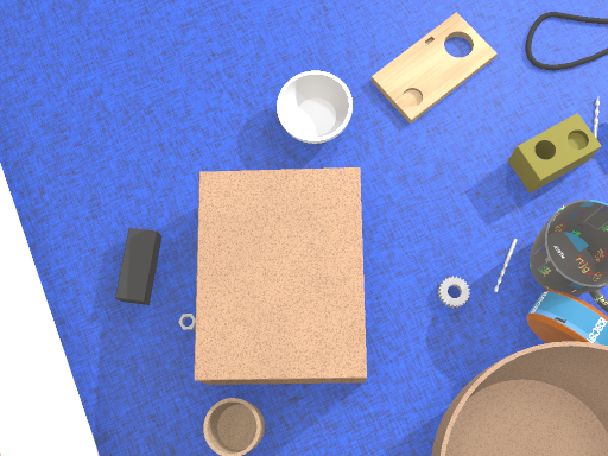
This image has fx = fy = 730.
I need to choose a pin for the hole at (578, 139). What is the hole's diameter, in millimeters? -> 21
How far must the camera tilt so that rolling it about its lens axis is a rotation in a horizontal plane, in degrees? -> 15
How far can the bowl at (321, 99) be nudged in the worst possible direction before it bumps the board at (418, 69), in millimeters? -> 41
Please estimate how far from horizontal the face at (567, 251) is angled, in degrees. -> 0
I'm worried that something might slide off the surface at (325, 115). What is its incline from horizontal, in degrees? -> 0
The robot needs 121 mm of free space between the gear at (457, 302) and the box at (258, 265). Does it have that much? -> no
